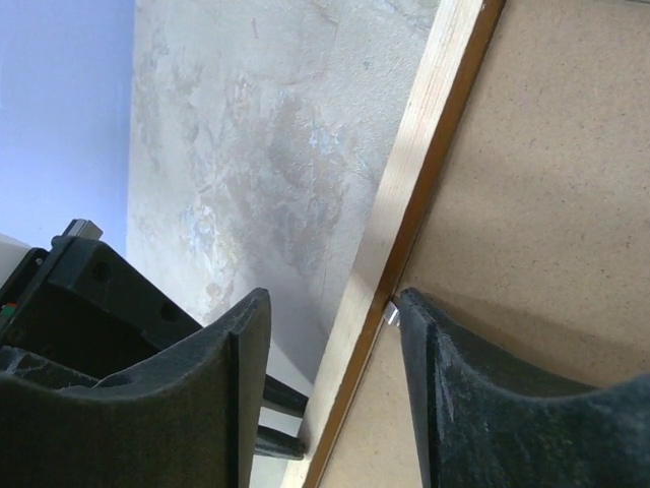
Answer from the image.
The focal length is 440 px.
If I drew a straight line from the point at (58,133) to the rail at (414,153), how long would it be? Straight line: 50 cm.
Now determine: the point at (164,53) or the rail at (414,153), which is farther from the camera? The point at (164,53) is further.
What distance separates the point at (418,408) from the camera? It's roughly 12 cm from the lens.
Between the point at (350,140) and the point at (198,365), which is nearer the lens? The closer one is the point at (198,365).
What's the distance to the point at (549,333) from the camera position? Roughly 12 cm.
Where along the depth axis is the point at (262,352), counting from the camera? Its depth is about 14 cm.
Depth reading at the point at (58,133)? Approximately 51 cm.
